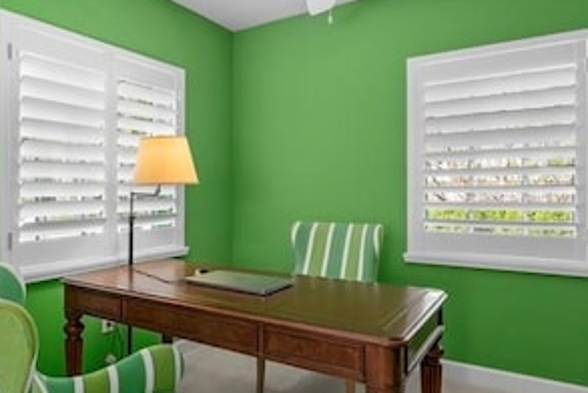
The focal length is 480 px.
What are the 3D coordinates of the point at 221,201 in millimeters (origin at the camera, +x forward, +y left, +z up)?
(4046, 657, -41)

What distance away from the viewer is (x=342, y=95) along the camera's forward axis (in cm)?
368

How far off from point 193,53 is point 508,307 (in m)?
2.81

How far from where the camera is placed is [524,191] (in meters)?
3.15

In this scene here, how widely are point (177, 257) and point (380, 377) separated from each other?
2329 mm

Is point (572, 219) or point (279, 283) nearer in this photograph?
point (279, 283)

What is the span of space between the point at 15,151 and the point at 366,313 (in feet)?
6.20

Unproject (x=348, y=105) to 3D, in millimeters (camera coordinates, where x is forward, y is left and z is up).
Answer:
(3661, -354, 679)

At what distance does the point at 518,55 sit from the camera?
316 cm

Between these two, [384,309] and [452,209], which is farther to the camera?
[452,209]

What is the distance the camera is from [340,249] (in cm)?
326

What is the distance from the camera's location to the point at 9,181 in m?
2.26

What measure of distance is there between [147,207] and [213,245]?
0.88 meters

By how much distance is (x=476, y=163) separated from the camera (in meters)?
3.25

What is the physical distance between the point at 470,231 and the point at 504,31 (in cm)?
126

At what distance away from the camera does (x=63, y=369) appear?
101 inches

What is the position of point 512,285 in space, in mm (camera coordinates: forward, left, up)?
(3237, -1293, -547)

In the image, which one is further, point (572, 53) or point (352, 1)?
point (352, 1)

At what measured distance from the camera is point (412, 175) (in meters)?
3.43

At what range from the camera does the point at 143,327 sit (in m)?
2.02

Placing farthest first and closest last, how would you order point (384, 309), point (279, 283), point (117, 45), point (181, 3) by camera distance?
point (181, 3)
point (117, 45)
point (279, 283)
point (384, 309)

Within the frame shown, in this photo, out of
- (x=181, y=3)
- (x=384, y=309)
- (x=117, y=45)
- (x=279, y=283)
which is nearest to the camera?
(x=384, y=309)

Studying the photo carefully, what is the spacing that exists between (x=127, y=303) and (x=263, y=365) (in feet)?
3.89
